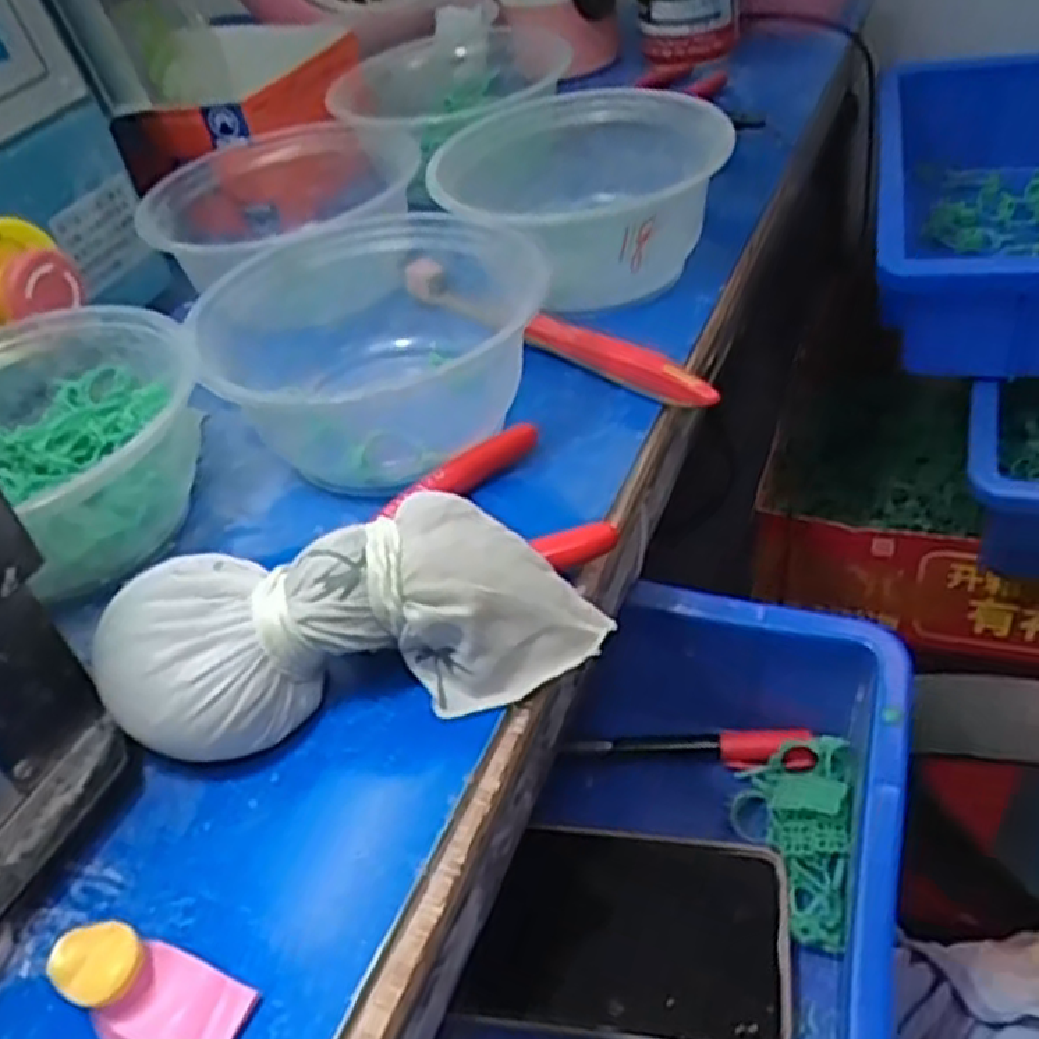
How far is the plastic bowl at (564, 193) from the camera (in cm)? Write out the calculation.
Opposite edges: (426, 167), (722, 167)
True size ≈ 13.8 cm
Size in pixels = 722 − 426 = 296 px
Focal length ≈ 1010 px
Distance from the camera = focal length × true size / size in pixels = 1010 × 13.8 / 296 = 47.1 cm
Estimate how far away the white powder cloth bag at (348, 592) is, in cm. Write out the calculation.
Opposite edges: (100, 696), (557, 572)
True size ≈ 14.1 cm
Size in pixels = √((557 − 100)² + (696 − 572)²) = 474 px
Distance from the camera = focal length × true size / size in pixels = 1010 × 14.1 / 474 = 30.0 cm
